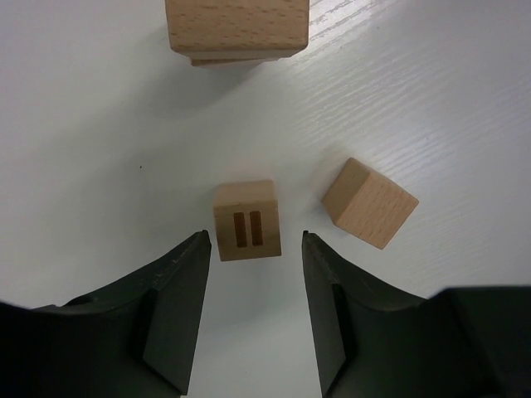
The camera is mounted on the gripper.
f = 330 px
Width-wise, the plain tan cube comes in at 1.6 inches.
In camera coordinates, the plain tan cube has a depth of 5.9 inches.
